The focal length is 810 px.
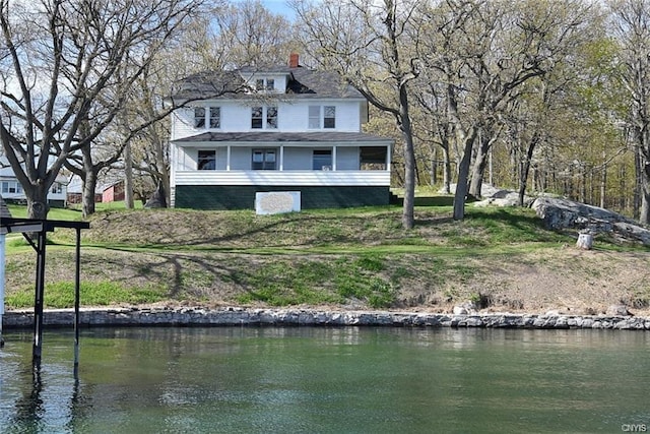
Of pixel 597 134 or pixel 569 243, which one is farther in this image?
pixel 597 134

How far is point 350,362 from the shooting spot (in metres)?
19.2

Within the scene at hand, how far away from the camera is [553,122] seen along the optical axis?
131 ft

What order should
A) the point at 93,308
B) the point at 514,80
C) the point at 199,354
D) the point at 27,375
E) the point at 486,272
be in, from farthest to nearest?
the point at 514,80 → the point at 486,272 → the point at 93,308 → the point at 199,354 → the point at 27,375

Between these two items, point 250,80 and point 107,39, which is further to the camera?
point 250,80

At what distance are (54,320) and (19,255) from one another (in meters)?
5.99

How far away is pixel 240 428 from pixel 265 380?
4017mm

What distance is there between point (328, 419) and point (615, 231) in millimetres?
29056

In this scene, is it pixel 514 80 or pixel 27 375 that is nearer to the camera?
pixel 27 375

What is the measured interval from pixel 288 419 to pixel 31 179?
2259 centimetres

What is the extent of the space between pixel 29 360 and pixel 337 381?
23.3 ft

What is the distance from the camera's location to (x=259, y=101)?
3875cm

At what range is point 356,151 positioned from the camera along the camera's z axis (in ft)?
145

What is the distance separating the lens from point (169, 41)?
3303 centimetres

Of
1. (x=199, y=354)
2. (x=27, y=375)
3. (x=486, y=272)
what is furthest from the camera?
(x=486, y=272)

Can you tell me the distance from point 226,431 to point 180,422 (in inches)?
36.9

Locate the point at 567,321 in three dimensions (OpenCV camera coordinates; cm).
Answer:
(802, 346, 2675)

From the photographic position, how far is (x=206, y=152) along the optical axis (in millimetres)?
45281

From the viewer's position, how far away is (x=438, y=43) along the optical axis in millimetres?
35844

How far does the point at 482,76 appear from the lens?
39.4m

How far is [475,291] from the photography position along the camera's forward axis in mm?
29531

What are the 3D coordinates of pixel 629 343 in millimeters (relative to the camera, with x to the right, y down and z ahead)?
(8765, 3629, 23281)

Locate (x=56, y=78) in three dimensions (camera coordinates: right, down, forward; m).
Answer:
(-10.61, -5.45, 31.91)
